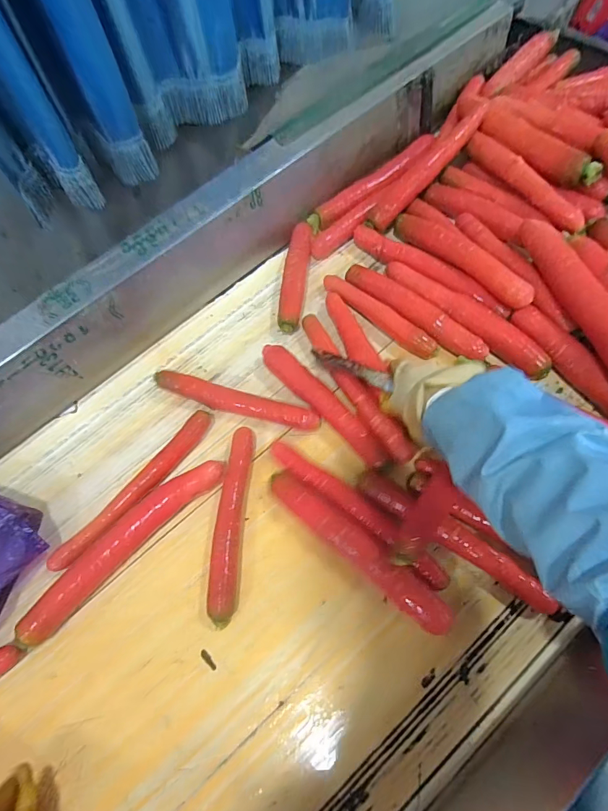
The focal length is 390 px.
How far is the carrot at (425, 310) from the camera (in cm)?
55.4
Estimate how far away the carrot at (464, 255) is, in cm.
55.8
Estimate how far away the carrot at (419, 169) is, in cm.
61.5
